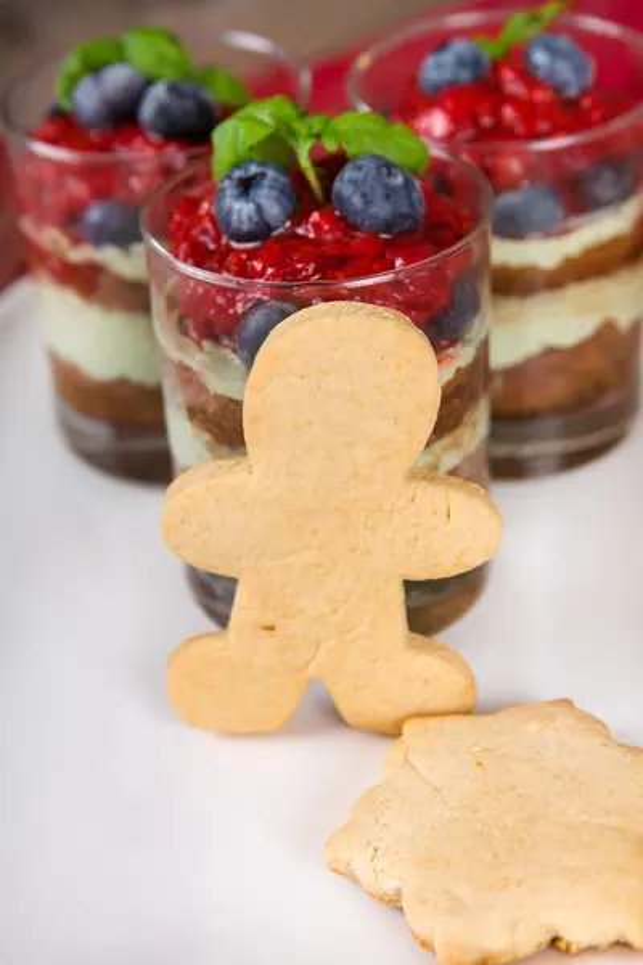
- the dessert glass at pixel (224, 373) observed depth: 18.2 in.
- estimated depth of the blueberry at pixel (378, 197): 17.8 in.
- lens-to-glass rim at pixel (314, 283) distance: 17.4 in.
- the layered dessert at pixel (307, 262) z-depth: 17.8 in.
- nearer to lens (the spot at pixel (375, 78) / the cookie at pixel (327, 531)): The cookie at pixel (327, 531).
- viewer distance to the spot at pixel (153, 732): 18.7 in.
